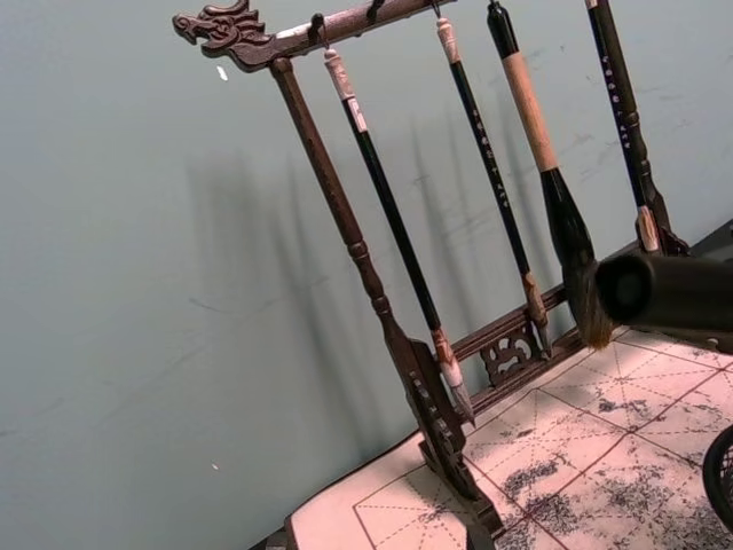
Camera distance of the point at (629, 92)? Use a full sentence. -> In this image, the depth of the point at (629, 92) is roughly 0.291 m.
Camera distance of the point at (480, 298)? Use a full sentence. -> In this image, the depth of the point at (480, 298) is roughly 0.434 m.
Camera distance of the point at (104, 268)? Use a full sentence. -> In this image, the depth of the point at (104, 268) is roughly 0.338 m.
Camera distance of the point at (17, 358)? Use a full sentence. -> In this image, the depth of the point at (17, 358) is roughly 0.328 m.
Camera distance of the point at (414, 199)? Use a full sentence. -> In this image, the depth of the point at (414, 199) is roughly 0.404 m.
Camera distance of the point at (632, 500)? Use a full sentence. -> In this image, the depth of the point at (632, 500) is roughly 0.242 m.
